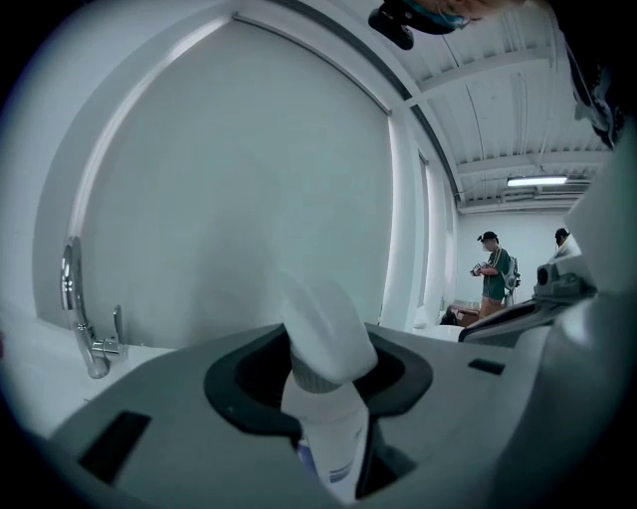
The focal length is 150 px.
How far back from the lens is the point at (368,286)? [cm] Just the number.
92.7
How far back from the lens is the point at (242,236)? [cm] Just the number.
48.2
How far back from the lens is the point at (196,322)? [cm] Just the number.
38.9
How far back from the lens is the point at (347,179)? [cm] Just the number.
77.7
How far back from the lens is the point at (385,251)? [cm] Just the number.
103.0
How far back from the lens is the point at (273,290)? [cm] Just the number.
55.6
